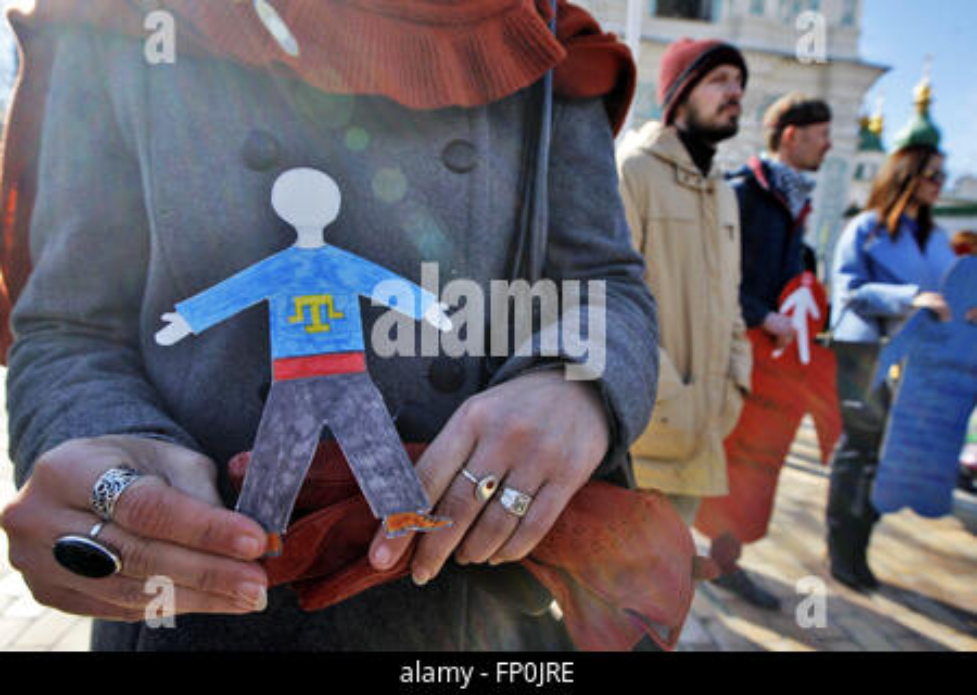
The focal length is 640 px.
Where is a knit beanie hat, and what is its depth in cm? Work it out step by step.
Position in the image: (693, 70)
Edge pixels: (658, 92), (734, 46)
Span in the image = √((734 − 658)² + (92 − 46)²) = 89 px
True span ≈ 23.4 cm
Depth = focal length × true span ÷ span in the image = 640 × 23.4 ÷ 89 = 168.3 cm
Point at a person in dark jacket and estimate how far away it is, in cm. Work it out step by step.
Position in the image: (774, 255)
Edge pixels: (734, 589), (795, 94)
Span in the image = √((795 − 734)² + (589 − 94)²) = 499 px
True span ≈ 152.3 cm
Depth = focal length × true span ÷ span in the image = 640 × 152.3 ÷ 499 = 195.3 cm
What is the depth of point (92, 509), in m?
0.541
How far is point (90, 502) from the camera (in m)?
0.538
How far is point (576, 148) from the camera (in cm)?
74.7
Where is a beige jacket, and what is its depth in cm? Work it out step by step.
Position in the image: (689, 311)
Edge pixels: (671, 129), (702, 494)
Span in the image = √((702 − 671)² + (494 − 129)²) = 366 px
True span ≈ 89.7 cm
Depth = focal length × true span ÷ span in the image = 640 × 89.7 ÷ 366 = 156.9 cm
